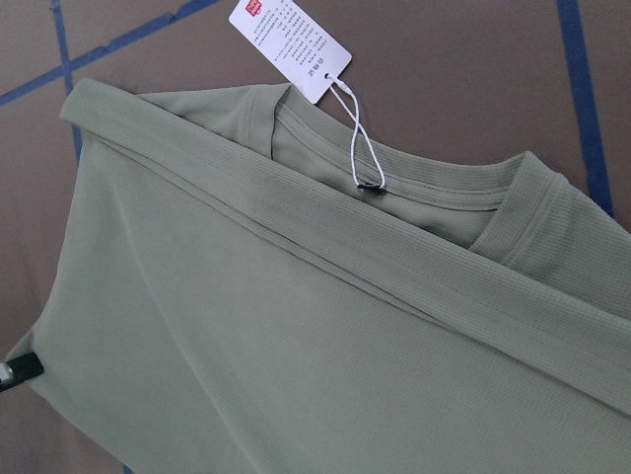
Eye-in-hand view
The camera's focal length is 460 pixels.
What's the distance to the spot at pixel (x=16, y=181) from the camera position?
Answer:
around 17.5 inches
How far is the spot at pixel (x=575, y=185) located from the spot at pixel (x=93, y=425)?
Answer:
around 17.0 inches
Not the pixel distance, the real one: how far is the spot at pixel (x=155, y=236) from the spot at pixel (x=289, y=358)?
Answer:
around 5.9 inches
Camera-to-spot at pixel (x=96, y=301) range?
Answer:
around 15.9 inches
